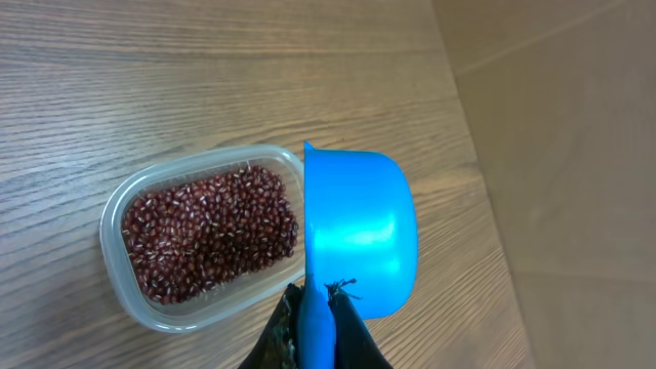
Q: Q: Based on the wrist camera image, which vertical direction must the end effector shift to point directly at the bowl at column 178, row 318?
A: down
Q: Sideways, where's the bowl at column 178, row 318 compared to the fingertips? Measure in inches. Positive means right.
A: -3.9
Q: How far is it, along the gripper's heading, from the fingertips to the bowl at column 178, row 318? Measure in inches.
A: 3.6
